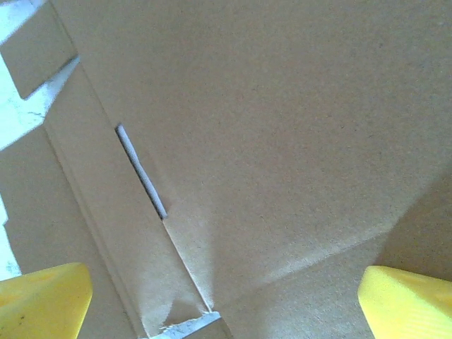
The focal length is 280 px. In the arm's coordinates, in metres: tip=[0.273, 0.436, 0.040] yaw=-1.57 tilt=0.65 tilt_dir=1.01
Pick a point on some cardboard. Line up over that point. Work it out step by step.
Cardboard: pixel (287, 123)
Spot straight below the gripper: (261, 253)
Gap right in the image ≈ 0.010 m
Gap up in the image ≈ 0.053 m
Image right, in the arm's axes = (cos(yaw), sin(yaw)) = (cos(-1.57), sin(-1.57)) = (0.001, -1.000)
Image up, in the arm's axes = (-sin(yaw), cos(yaw)) = (1.000, 0.001)
Move = gap right * image right + gap up * image up = 0.010 * (0.001, -1.000) + 0.053 * (1.000, 0.001) = (0.053, -0.010) m
Target = tip + move = (0.273, 0.436) + (0.053, -0.010) = (0.326, 0.426) m
Length of the move = sqrt(0.053^2 + (-0.010)^2) = 0.054 m
Already lined up (within 0.02 m)? 0.054 >= 0.02, so no
